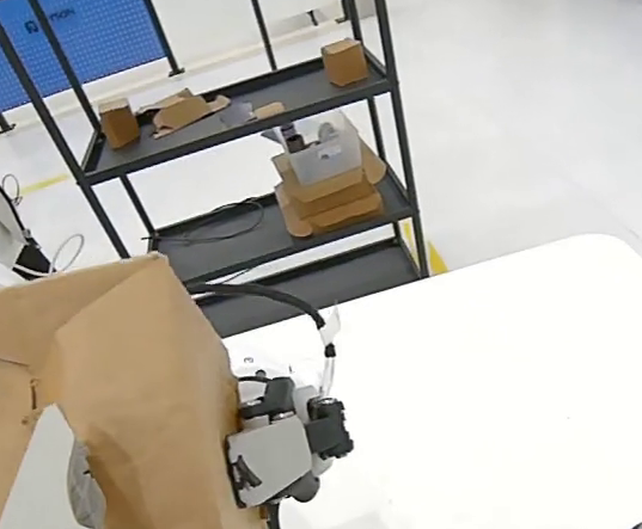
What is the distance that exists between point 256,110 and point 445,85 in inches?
74.19

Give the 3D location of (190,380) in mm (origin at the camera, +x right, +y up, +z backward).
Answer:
(-34, -29, -142)

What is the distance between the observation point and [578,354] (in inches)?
22.94

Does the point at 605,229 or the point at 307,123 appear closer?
the point at 307,123

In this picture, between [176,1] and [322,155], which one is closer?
[322,155]

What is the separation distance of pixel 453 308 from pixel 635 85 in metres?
2.44

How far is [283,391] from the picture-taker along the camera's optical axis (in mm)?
210

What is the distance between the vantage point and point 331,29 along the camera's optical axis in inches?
175.69

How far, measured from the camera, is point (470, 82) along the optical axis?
121.98 inches

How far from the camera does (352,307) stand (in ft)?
2.49

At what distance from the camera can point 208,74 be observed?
4213 millimetres

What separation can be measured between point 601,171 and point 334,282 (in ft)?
3.76

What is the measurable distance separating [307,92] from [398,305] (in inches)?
37.72

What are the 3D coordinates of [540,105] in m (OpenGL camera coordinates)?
(0.957, 0.706, -2.683)

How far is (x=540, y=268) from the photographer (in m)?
0.72

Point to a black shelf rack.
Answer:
[248,116]

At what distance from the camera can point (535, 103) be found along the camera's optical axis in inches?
106.93

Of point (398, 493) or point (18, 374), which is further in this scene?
point (398, 493)
